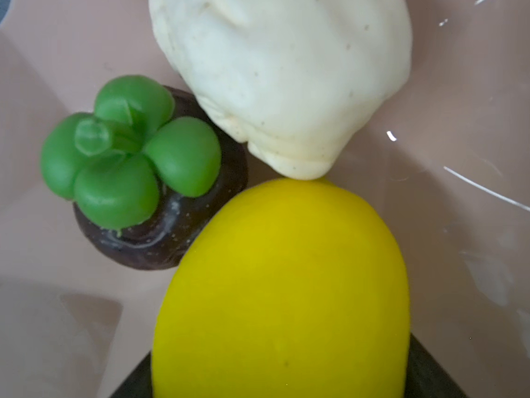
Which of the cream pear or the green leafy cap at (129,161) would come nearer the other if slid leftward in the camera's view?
the cream pear
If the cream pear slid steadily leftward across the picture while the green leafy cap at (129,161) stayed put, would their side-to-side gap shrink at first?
yes
